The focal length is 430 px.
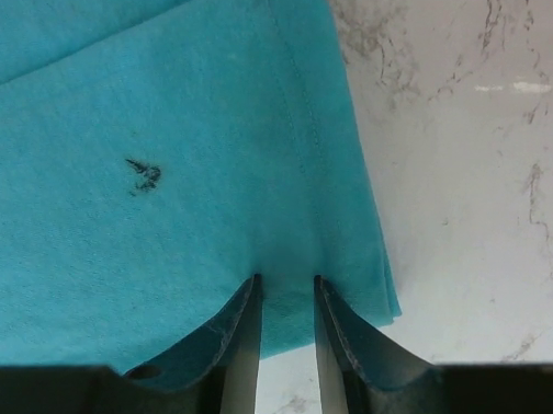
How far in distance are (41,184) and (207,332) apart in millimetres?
81

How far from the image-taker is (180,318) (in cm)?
15.5

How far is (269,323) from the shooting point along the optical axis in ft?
0.513

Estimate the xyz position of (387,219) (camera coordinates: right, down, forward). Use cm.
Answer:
(3.8, 0.4, 14.6)

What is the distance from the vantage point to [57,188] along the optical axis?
13.9 centimetres

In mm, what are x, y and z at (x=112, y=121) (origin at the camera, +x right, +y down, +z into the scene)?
(-49, -26, 132)

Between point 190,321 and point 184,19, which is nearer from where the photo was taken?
point 184,19

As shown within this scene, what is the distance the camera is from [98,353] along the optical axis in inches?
6.30

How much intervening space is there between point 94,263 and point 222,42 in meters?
0.085

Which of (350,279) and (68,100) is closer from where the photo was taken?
(68,100)

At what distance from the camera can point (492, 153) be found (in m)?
0.140

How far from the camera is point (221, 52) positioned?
12.6 cm

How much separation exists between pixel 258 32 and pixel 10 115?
0.256 feet

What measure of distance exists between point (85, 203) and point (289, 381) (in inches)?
3.95

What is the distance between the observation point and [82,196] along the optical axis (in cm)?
14.0

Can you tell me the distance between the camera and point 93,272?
149 millimetres

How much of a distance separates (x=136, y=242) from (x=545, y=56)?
0.471ft

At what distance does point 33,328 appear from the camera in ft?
0.511

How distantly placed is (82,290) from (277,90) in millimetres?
96

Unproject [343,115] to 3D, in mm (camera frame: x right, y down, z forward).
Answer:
(21, -28, 134)

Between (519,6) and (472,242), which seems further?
(472,242)
